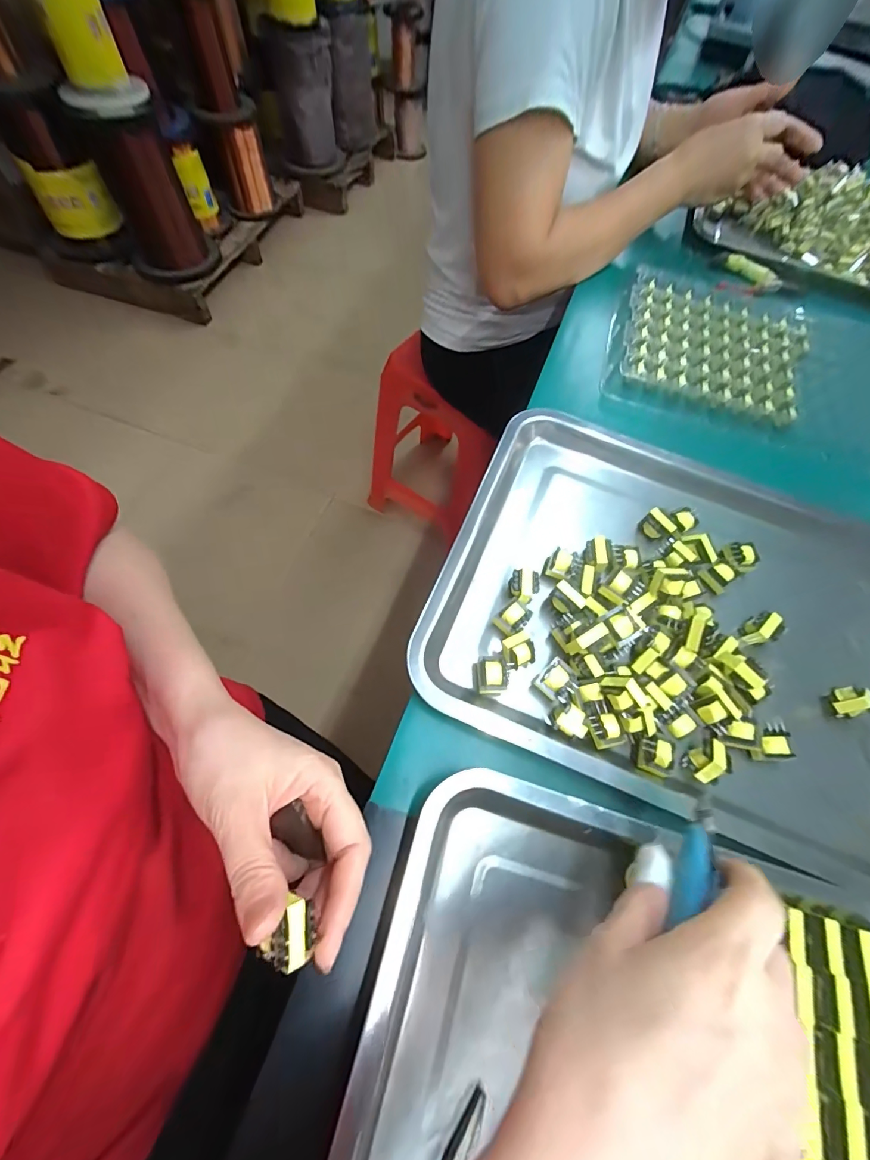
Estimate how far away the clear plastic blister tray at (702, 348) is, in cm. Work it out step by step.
Edge pixels: (624, 322), (798, 372)
True size ≈ 20.2 cm
Size in the image = √((798 - 624)² + (372 - 322)²) = 181 px
Focal length ≈ 420 px
Depth = focal length · true size / size in the image = 420 · 20.2 / 181 = 46.9 cm
